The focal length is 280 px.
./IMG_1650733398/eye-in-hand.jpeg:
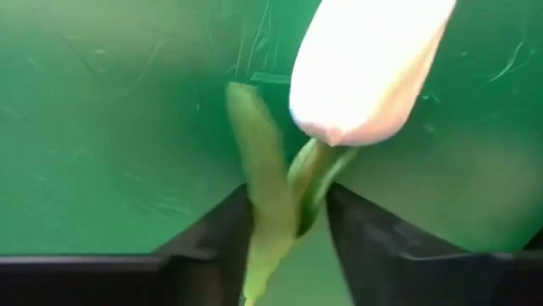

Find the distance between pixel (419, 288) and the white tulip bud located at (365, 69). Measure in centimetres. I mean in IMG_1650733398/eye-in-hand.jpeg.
4.8 centimetres
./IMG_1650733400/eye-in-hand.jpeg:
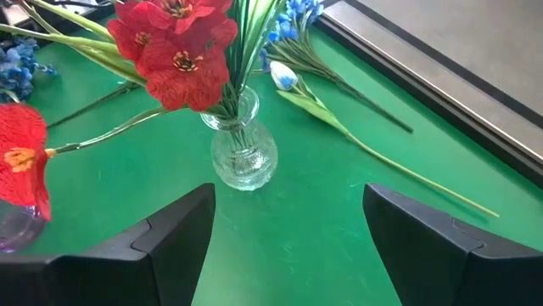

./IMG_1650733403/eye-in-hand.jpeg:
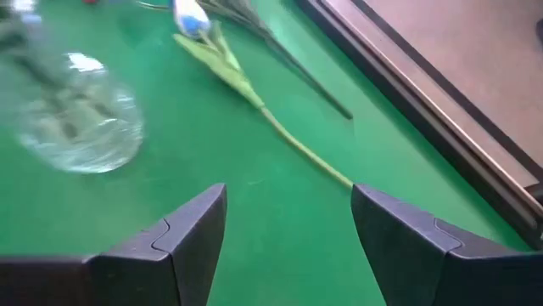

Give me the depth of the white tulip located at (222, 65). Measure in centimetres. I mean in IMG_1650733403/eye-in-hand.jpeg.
26.3 centimetres
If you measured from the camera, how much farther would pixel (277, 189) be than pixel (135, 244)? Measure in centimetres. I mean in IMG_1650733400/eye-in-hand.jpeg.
27.6 centimetres
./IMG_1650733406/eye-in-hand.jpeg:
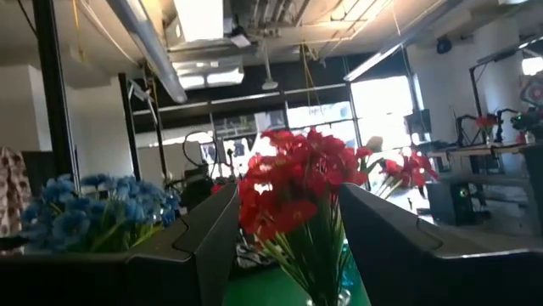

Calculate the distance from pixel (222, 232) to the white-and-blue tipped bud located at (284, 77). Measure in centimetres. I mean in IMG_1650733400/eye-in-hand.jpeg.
22.3 centimetres
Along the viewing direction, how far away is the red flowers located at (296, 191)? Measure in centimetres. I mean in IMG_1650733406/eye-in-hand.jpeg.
26.0 centimetres
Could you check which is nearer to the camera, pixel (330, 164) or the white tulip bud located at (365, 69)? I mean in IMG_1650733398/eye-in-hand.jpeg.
the white tulip bud located at (365, 69)
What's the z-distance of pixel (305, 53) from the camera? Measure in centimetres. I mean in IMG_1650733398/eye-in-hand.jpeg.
7.4 centimetres
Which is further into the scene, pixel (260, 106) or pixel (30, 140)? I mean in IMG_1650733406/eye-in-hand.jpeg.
pixel (260, 106)
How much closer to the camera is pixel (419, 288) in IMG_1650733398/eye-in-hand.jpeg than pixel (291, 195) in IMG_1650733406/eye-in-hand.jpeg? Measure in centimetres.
20.8 centimetres
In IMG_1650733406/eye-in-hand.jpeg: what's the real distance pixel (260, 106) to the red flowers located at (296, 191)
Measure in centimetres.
478.7 centimetres
